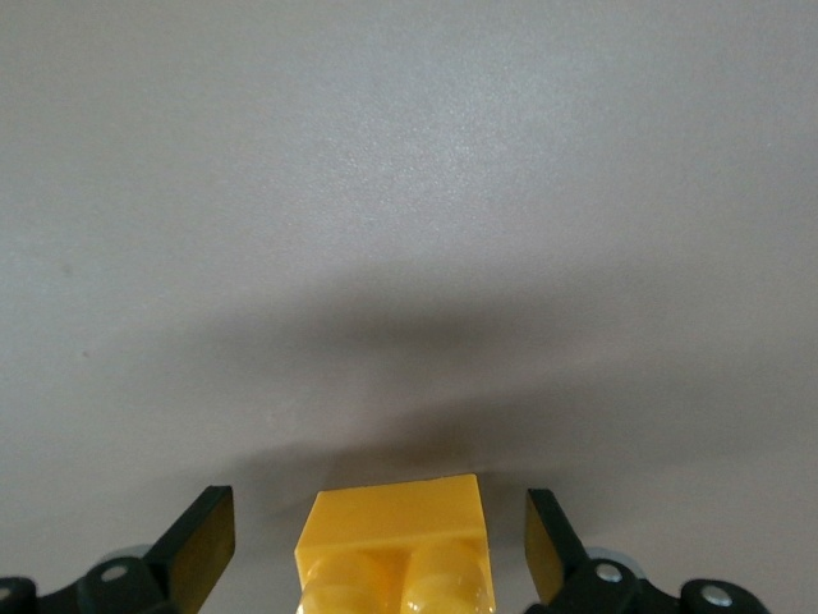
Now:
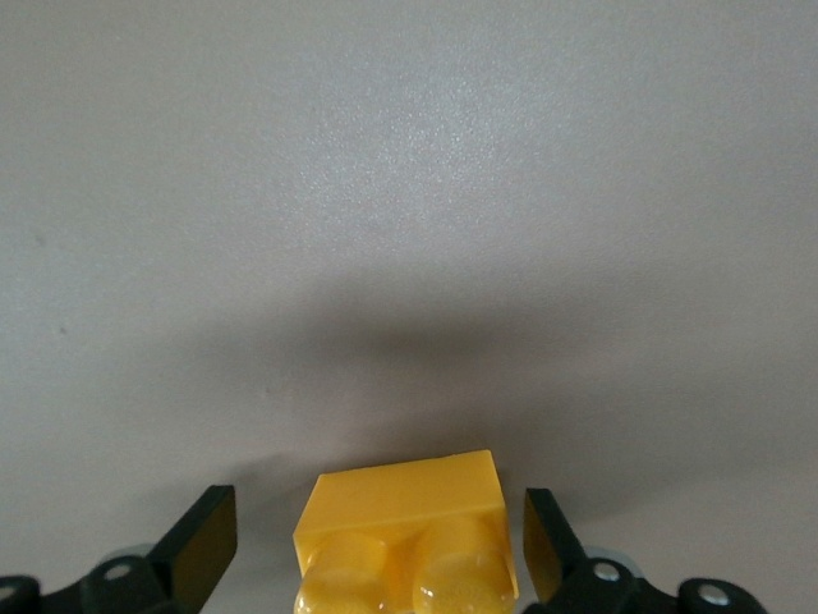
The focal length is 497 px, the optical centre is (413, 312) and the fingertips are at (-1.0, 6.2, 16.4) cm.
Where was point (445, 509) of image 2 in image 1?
[432, 532]
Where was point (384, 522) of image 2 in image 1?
[377, 542]
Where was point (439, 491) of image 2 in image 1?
[427, 514]
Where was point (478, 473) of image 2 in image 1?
[463, 498]
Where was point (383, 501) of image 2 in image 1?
[377, 521]
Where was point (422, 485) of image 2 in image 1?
[412, 507]
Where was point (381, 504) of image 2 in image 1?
[375, 524]
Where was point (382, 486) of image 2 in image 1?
[377, 506]
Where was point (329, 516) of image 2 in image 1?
[327, 533]
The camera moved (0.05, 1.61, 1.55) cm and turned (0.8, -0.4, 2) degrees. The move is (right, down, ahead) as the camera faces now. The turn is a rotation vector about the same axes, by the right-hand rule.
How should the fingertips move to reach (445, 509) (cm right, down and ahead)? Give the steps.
Same point in image 1: (432, 532)
Lens distortion: small
With the camera's turn undone = (432, 532) rotated by (-0.8, 0.4, -2) degrees = (443, 540)
Shift in y = 540 − 509 = 31 px
Pixels from centre = 540 − 312 = 228 px
Depth = (focal length × move down − pixels from centre × move ahead) ÷ shift = (497 × 1.61 − 228 × 1.55) ÷ 31 = (800.17 − 353.4) ÷ 31 = 446.77 ÷ 31 = 14.4 cm
Right of the camera = (x − centre x) × depth ÷ focal length = (445 − 413) × 14.4 ÷ 497 = 0.9 cm
Down from the camera = (y − centre y) × depth ÷ focal length = (509 − 312) × 14.4 ÷ 497 = 5.7 cm
Offset = (right, down, depth) − fingertips = (0.9, 5.7, 14.4) − (-1.0, 6.2, 16.4) = (1.9, -0.5, -2.0) cm
Is that point where the fingertips would close? yes
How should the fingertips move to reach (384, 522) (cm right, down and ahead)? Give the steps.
Same point in image 1: (377, 542)
Lens distortion: small
With the camera's turn undone = (377, 542) rotated by (-0.8, 0.4, -2) degrees = (388, 551)
Shift in y = 551 − 522 = 29 px
Pixels from centre = 551 − 312 = 239 px
Depth = (focal length × move down − pixels from centre × move ahead) ÷ shift = (497 × 1.61 − 239 × 1.55) ÷ 29 = (800.17 − 370.45) ÷ 29 = 429.72 ÷ 29 = 14.8 cm
Right of the camera = (x − centre x) × depth ÷ focal length = (384 − 413) × 14.8 ÷ 497 = -0.9 cm
Down from the camera = (y − centre y) × depth ÷ focal length = (522 − 312) × 14.8 ÷ 497 = 6.3 cm
Offset = (right, down, depth) − fingertips = (-0.9, 6.3, 14.8) − (-1.0, 6.2, 16.4) = (0.1, 0.1, -1.6) cm
Is that point where the fingertips would close? yes
